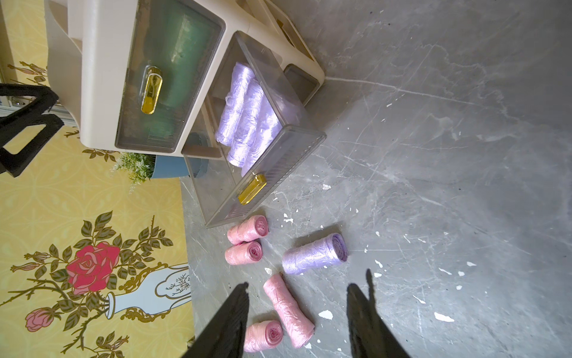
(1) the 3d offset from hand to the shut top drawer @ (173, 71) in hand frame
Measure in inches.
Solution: left by 5.0, up by 3.5 and forward by 6.9
